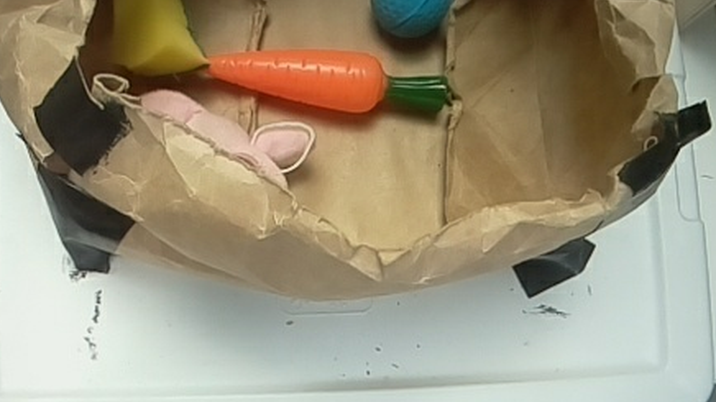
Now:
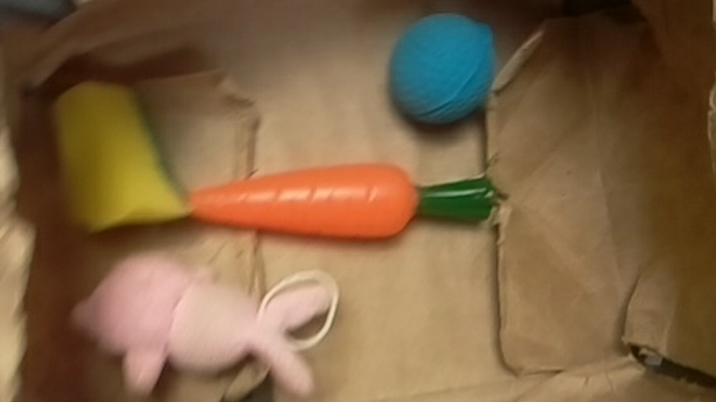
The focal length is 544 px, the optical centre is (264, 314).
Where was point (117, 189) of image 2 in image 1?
[153, 34]
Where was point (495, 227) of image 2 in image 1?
[447, 118]
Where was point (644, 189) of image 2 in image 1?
[570, 103]
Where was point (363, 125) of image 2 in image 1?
[351, 34]
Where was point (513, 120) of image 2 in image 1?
[468, 40]
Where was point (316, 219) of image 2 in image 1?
[304, 88]
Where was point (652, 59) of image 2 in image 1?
[579, 1]
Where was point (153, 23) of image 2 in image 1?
out of view
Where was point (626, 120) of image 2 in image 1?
[559, 50]
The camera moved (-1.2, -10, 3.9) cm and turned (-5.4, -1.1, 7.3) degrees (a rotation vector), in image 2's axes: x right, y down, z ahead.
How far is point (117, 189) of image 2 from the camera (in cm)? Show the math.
In image 1: (153, 34)
Lens distortion: small
Corrected for the turn = (153, 34) rotated by (5.4, 1.1, -7.3) degrees = (118, -16)
Disparity in y = -16 - 189 = -205 px
Pixels from centre = -16 - 314 = -330 px
Depth = (focal length * move down - pixels from centre * move ahead) / disparity = (544 * (-10) - (-330) * 3.9) / (-205) = (-5440 - (-1287)) / (-205) = -4153 / (-205) = 20.3 cm
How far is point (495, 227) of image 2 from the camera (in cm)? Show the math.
In image 1: (447, 118)
Lens distortion: small
Corrected for the turn = (447, 118) rotated by (5.4, 1.1, -7.3) degrees = (436, 33)
Disparity in y = 33 - 227 = -194 px
Pixels from centre = 33 - 314 = -281 px
Depth = (focal length * move down - pixels from centre * move ahead) / disparity = (544 * (-10) - (-281) * 3.9) / (-194) = (-5440 - (-1095.9)) / (-194) = -4344.1 / (-194) = 22.4 cm
